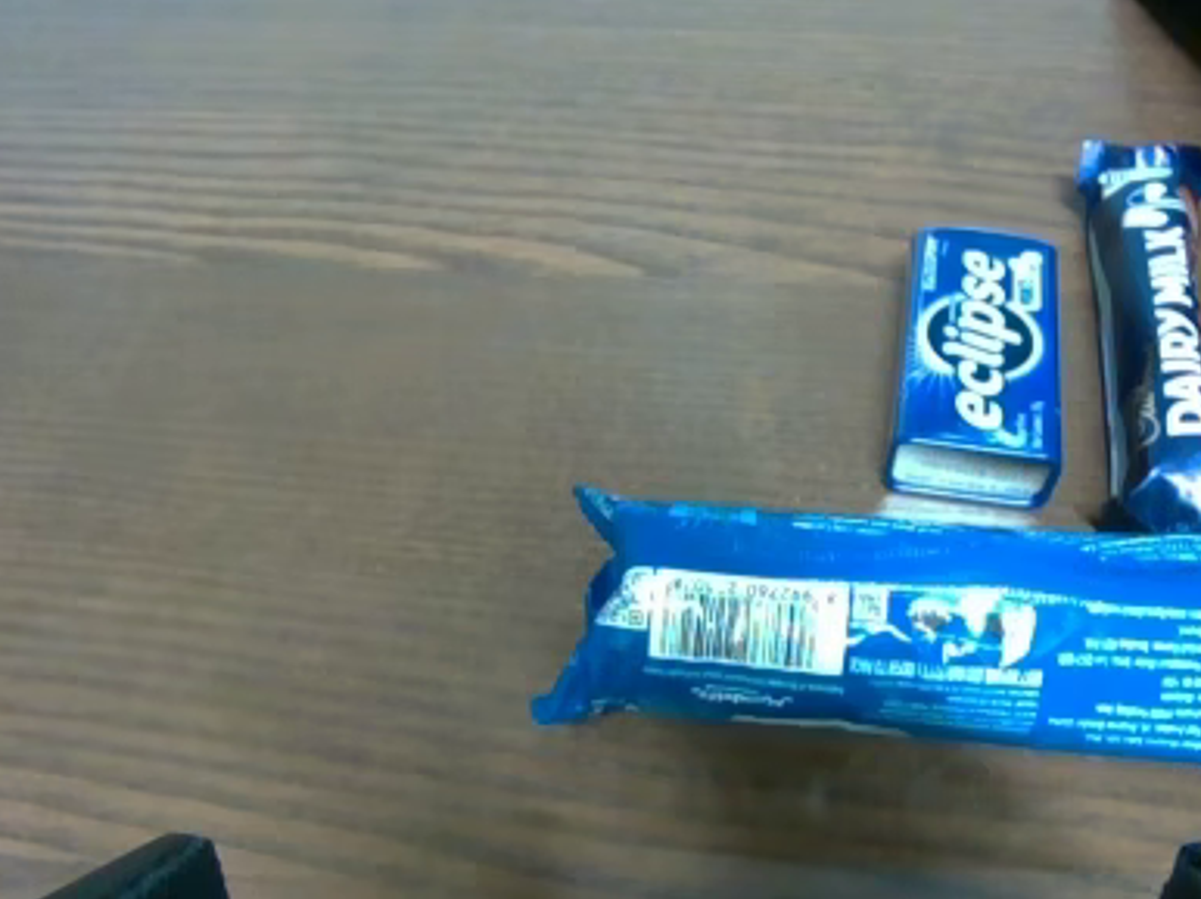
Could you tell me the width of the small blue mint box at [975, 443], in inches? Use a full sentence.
Side to side, the width of the small blue mint box at [975, 443] is about 1.4in.
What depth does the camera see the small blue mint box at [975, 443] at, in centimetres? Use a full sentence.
The small blue mint box at [975, 443] has a depth from the camera of 23.4cm.
